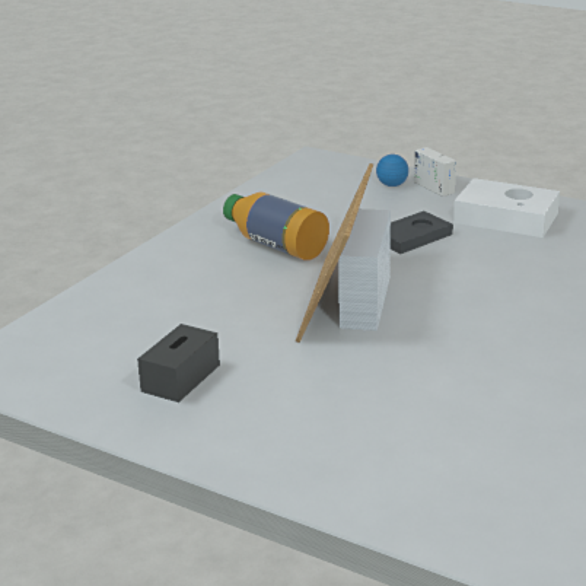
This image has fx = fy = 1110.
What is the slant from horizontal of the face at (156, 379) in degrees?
90
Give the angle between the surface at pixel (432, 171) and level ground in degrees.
90
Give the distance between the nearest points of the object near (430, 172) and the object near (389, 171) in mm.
9
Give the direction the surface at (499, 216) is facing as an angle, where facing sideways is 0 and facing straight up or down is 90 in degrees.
0
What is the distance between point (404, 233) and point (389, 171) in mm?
149
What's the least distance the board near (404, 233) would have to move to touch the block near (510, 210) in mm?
23
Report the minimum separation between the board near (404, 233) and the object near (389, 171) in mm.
89
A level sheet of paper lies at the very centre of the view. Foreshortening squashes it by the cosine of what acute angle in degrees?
62
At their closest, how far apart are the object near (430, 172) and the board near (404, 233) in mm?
74
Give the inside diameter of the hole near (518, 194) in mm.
32
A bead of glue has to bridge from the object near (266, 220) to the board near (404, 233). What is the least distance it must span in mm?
53
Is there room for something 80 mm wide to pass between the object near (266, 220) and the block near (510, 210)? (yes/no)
yes
